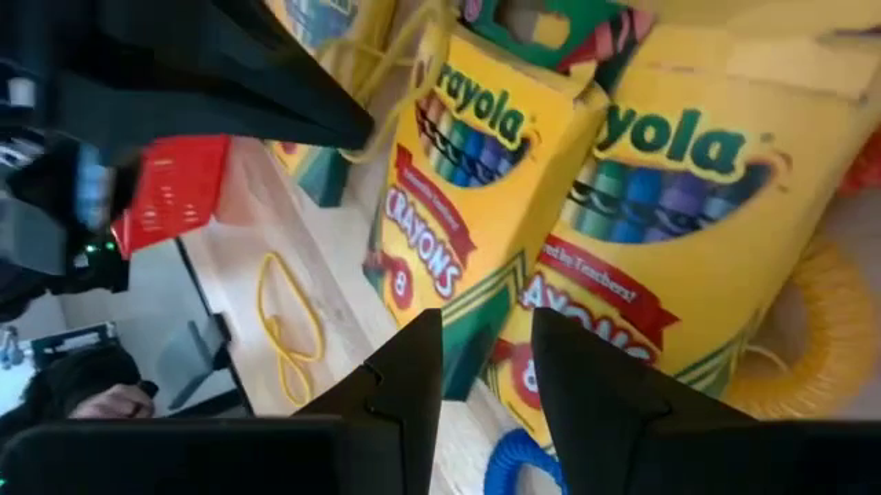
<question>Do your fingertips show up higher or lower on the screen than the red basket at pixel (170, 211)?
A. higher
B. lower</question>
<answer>B</answer>
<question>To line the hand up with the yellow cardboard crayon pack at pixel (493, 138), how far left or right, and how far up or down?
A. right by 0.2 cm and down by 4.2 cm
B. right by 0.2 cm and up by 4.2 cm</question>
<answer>B</answer>
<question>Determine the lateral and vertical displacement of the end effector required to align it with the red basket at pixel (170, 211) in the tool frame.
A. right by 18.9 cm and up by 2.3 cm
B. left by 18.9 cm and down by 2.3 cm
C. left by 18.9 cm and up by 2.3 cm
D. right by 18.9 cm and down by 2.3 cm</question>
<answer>B</answer>
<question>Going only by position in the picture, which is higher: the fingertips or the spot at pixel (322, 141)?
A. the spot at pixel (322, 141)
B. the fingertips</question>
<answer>A</answer>
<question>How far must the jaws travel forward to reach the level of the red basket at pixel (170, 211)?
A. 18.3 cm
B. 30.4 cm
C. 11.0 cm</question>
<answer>A</answer>
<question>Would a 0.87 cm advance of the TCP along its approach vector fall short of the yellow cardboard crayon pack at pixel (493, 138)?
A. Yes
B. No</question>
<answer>A</answer>
